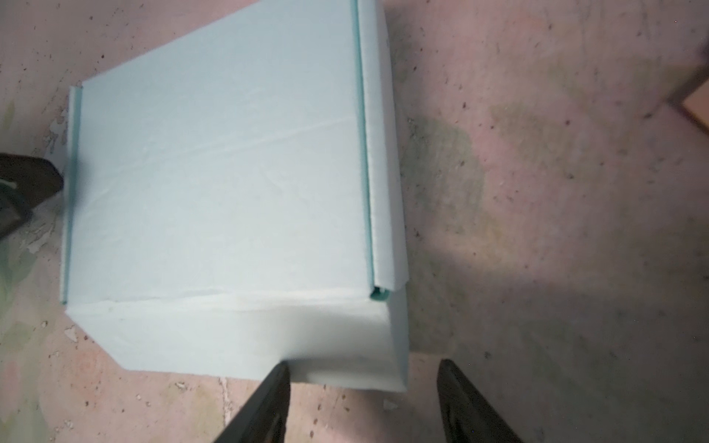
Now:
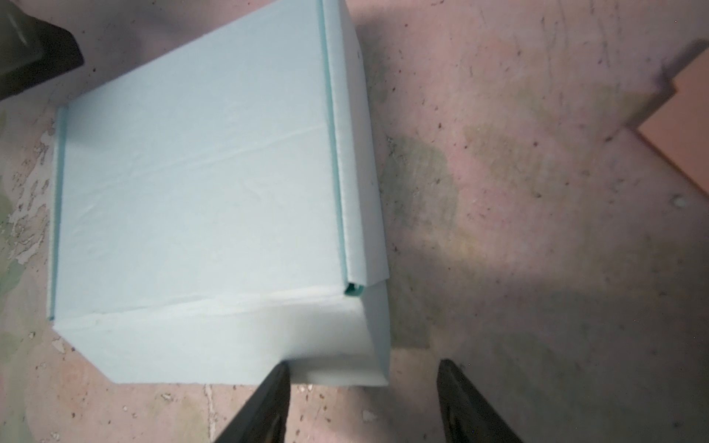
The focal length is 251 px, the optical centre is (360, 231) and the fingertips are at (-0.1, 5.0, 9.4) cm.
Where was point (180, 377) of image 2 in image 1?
[193, 368]
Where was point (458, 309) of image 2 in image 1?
[484, 296]
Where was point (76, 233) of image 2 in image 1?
[90, 218]
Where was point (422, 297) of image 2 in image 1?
[446, 283]
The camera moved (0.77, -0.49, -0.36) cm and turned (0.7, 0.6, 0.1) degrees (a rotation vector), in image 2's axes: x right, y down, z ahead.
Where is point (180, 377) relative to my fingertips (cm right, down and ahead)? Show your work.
Same point in image 1: (193, 368)
Lens distortion: small
Without the rotation = (193, 368) rotated by (-0.7, -0.6, -0.1) degrees = (188, 373)
Parallax in x = 188 - 180 = 8 px, too small to triangulate
Depth ≈ 11.2 cm
Right of the camera ≈ -8.1 cm
Down from the camera ≈ 6.1 cm
Offset = (right, down, depth) - fingertips = (-8.1, 6.1, 11.2) - (-0.1, 5.0, 9.4) = (-8.0, 1.1, 1.8) cm
Is that point where the fingertips would close? no
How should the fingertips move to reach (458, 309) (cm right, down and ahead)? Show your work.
Same point in image 1: (484, 296)
Lens distortion: small
Without the rotation = (484, 296) rotated by (-0.7, -0.6, -0.1) degrees = (481, 299)
Parallax in x = 481 - 458 = 23 px
Pixels from centre = 481 - 360 = 121 px
Depth = (focal length · move right - pixels from centre · move ahead) / parallax = (251 · 0.77 - 121 · (-0.36)) / 23 = (193.27 - (-43.56)) / 23 = 236.83 / 23 = 10.3 cm
Right of the camera ≈ 4.0 cm
Down from the camera ≈ 3.0 cm
Offset = (right, down, depth) - fingertips = (4.0, 3.0, 10.3) - (-0.1, 5.0, 9.4) = (4.1, -2.0, 0.9) cm
Is that point where the fingertips would close? no
